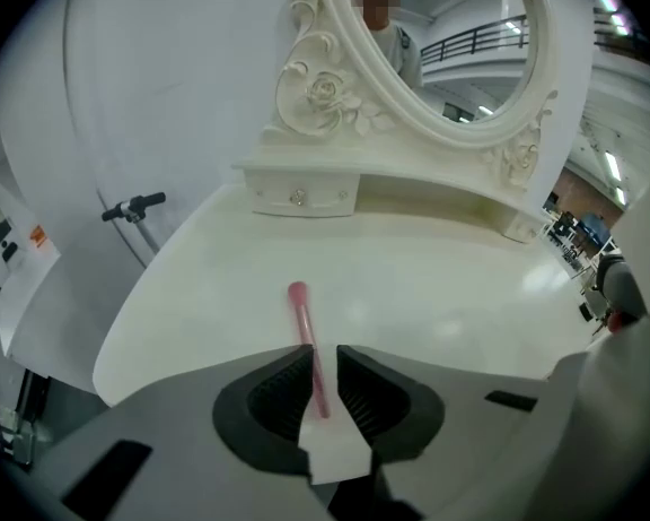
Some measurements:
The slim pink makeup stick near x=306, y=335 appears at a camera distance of 14.6 cm.
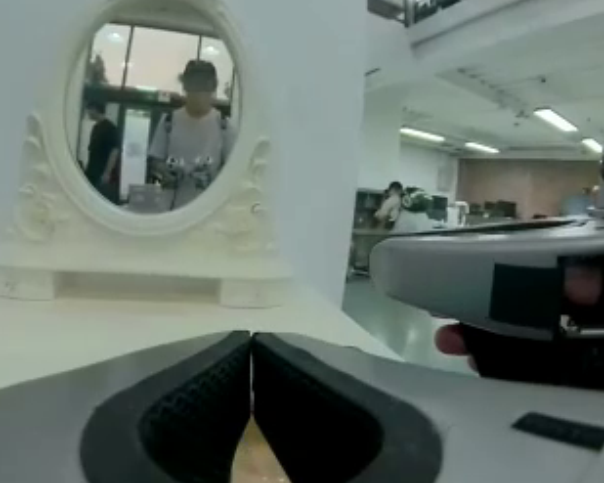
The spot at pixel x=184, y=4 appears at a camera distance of 56.4 cm.
